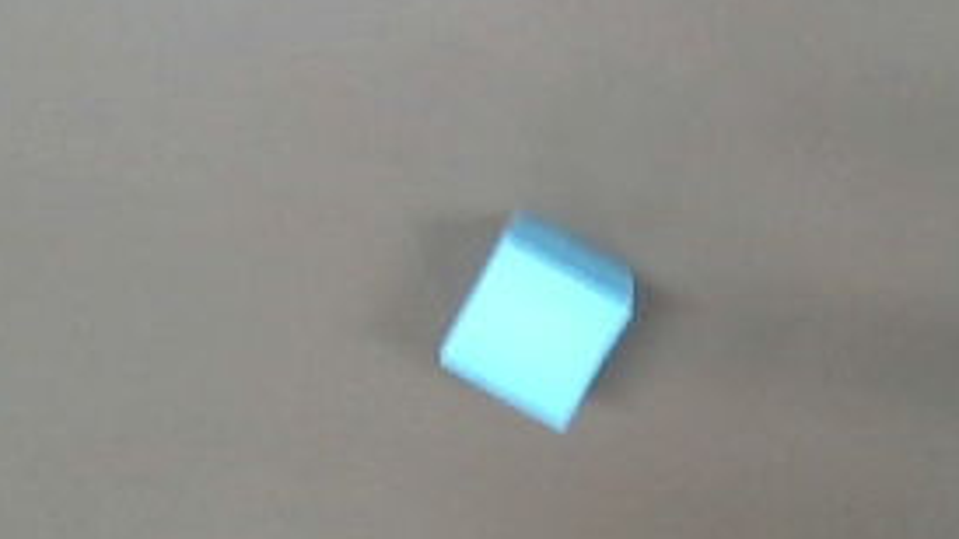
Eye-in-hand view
Q1. How wide does the hand have to open to take the light blue cube? I need it in millimetres. No need to be exact. Spell it out.
A1. Sixty-one millimetres.

